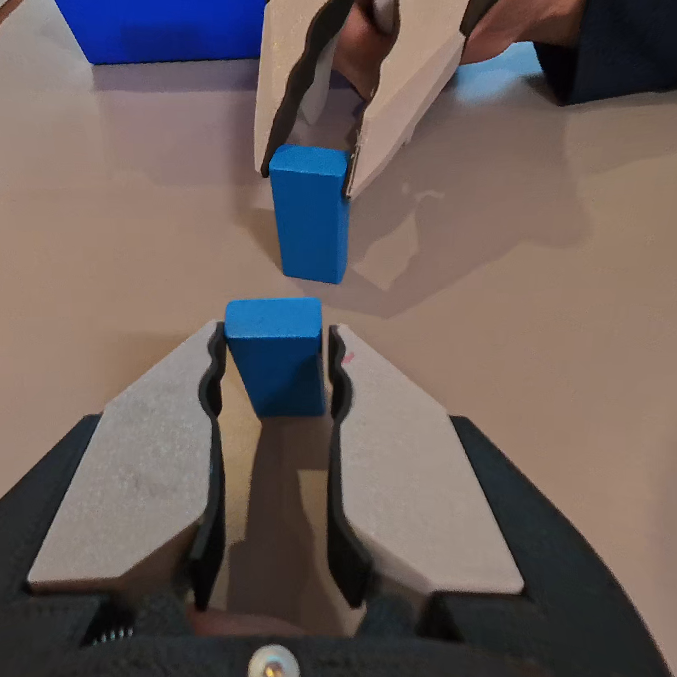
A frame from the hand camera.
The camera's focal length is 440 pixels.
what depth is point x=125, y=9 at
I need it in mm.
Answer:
Roughly 301 millimetres
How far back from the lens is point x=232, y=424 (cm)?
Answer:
Roughly 17.8 centimetres
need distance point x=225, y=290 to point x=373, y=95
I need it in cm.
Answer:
Roughly 10.5 centimetres
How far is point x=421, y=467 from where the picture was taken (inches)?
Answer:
Roughly 3.3 inches
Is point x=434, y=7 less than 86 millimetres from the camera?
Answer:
No
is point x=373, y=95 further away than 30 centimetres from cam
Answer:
No
